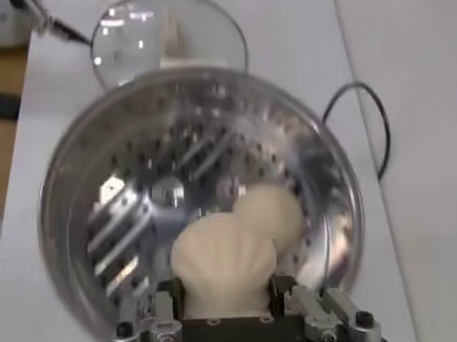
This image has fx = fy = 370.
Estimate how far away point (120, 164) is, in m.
0.418
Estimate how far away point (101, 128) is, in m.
0.393
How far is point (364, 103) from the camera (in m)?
0.663
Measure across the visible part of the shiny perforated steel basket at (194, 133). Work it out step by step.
True size ≈ 30.2 cm
Opposite edges: (38, 226), (345, 158)
Apparent size = √((345 - 38)² + (226 - 158)²) = 314 px
